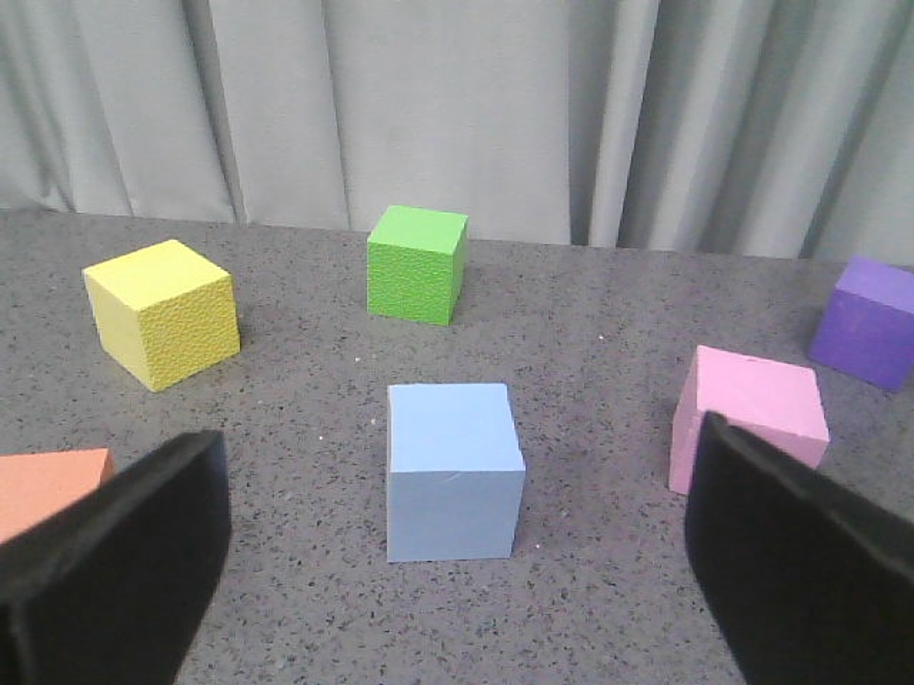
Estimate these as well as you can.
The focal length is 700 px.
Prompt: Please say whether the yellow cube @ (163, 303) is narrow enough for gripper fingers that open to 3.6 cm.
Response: nope

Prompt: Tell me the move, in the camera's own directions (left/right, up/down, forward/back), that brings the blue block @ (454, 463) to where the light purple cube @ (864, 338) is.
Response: right: 27.1 cm; up: 4.8 cm; forward: 16.1 cm

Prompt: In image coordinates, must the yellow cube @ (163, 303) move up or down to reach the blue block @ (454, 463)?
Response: down

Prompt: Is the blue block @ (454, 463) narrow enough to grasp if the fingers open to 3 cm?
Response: nope

